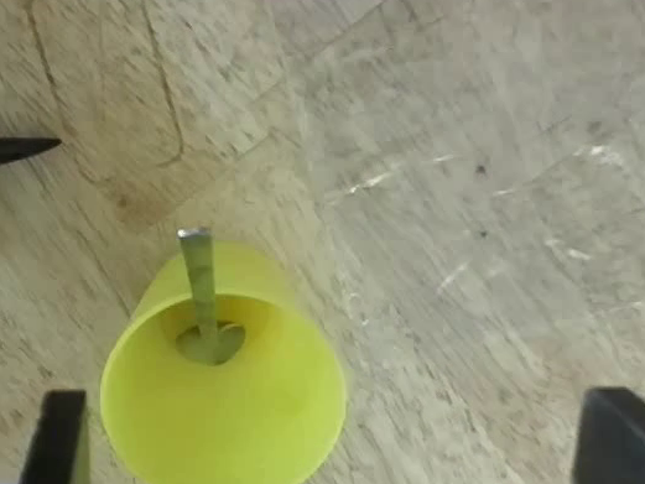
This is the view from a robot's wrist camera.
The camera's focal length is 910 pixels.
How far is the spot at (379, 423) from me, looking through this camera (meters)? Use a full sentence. The estimated depth of the spot at (379, 423) from the camera is 0.379 m.
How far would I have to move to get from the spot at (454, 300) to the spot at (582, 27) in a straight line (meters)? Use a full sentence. The spot at (582, 27) lies at a distance from the spot at (454, 300) of about 0.106 m.
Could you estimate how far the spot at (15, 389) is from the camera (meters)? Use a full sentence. In camera coordinates, the spot at (15, 389) has a depth of 0.354 m.
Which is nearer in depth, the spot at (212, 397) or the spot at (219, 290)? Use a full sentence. Comparing how far the spot at (212, 397) and the spot at (219, 290) are from the camera, the nearer is the spot at (219, 290).
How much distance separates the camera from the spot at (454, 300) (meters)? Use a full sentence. From the lens, the spot at (454, 300) is about 0.365 m away.
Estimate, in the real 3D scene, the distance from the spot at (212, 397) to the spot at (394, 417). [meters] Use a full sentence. The real-world distance between the spot at (212, 397) and the spot at (394, 417) is approximately 0.089 m.
